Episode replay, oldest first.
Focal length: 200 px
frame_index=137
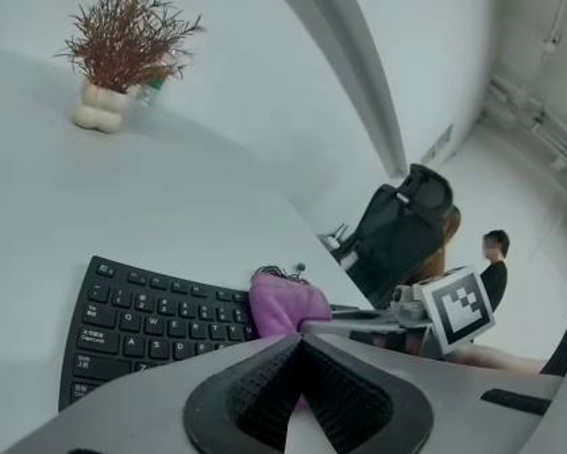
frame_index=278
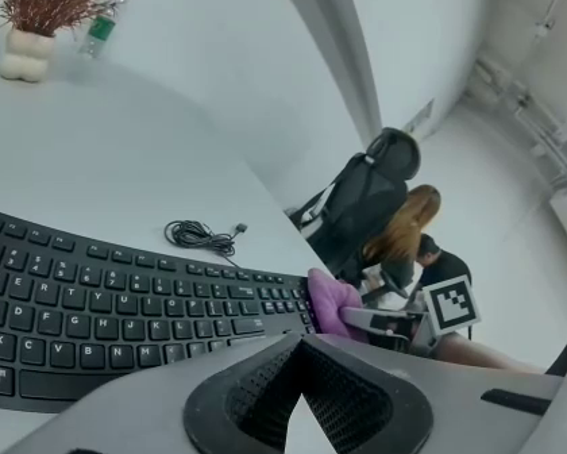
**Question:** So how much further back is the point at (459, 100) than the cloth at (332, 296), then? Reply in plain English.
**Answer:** Around 66.6 in deeper.

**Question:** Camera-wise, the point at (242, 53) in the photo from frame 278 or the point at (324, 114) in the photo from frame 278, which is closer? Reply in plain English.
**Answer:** The point at (242, 53) in the photo from frame 278 is in front.

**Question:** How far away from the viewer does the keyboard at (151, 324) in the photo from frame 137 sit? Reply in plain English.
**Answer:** It's about 5.5 in away.

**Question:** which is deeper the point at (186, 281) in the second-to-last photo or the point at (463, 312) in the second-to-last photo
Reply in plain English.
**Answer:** The farther one is the point at (186, 281) in the second-to-last photo.

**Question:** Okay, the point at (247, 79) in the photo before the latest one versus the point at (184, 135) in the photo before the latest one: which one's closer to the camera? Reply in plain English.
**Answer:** It's the point at (184, 135) in the photo before the latest one.

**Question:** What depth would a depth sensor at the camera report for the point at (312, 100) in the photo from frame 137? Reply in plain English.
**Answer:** Its depth is about 35.8 in.

